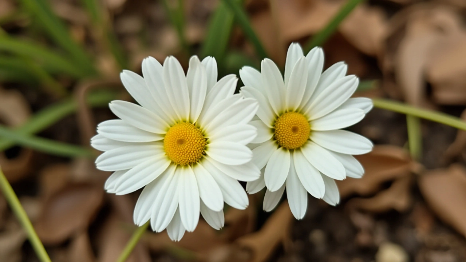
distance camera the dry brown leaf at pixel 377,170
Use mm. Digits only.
169

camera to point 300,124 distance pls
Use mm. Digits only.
121

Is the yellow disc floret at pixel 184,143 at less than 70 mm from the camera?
No

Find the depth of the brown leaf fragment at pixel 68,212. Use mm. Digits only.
181

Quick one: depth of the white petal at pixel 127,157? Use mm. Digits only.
114

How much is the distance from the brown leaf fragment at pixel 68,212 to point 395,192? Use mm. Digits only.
136

